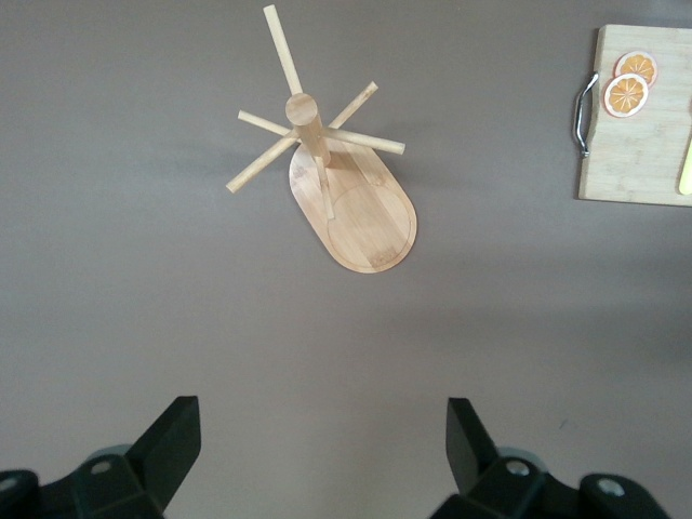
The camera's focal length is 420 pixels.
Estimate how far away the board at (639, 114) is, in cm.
57.0
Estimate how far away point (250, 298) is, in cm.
62.5
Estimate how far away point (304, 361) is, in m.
0.638
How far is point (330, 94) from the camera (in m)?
0.593
